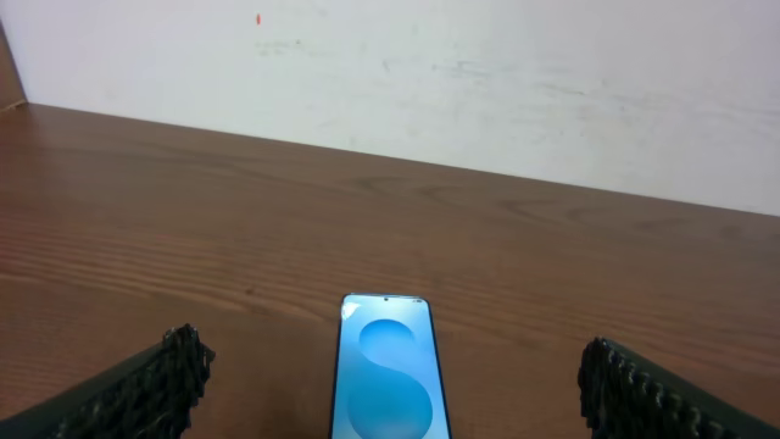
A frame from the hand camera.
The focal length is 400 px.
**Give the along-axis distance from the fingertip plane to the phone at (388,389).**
Around 118mm.

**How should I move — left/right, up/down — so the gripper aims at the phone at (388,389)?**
Left by 3mm, down by 147mm.

